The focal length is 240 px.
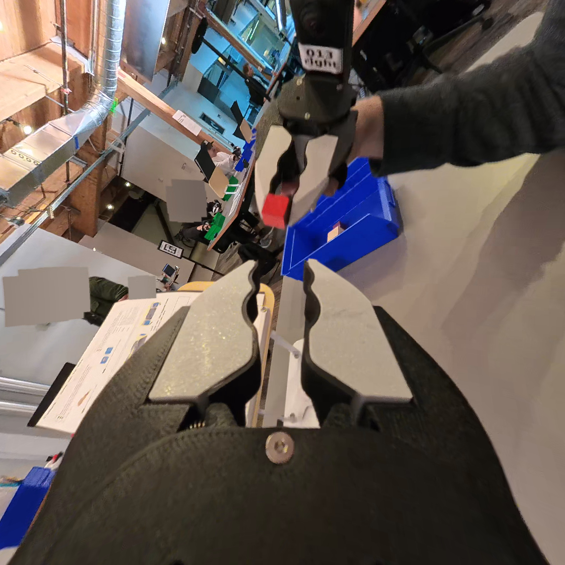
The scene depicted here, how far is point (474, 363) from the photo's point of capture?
0.30 metres

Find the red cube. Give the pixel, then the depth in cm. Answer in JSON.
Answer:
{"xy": [275, 211], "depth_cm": 20.5}

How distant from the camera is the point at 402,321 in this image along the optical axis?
40.7cm

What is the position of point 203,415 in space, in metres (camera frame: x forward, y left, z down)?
(0.063, 0.021, 0.036)

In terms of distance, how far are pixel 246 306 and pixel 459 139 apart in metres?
0.34

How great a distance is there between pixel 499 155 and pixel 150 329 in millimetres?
629

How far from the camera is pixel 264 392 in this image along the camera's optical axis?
0.74 m

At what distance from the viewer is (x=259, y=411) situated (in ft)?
1.51

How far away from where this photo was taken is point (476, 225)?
14.68 inches

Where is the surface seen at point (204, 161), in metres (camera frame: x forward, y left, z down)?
(2.510, 0.824, -1.282)

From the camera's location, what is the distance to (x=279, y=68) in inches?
179.92

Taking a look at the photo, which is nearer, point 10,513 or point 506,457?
point 506,457

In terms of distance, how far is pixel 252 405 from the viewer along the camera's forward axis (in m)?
0.37

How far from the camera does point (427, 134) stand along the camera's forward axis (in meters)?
0.28

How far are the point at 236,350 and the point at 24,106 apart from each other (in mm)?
4365

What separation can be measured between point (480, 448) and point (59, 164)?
443.3 cm

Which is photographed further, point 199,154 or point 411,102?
point 199,154

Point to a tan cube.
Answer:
[333,235]

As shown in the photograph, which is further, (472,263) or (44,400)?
(44,400)
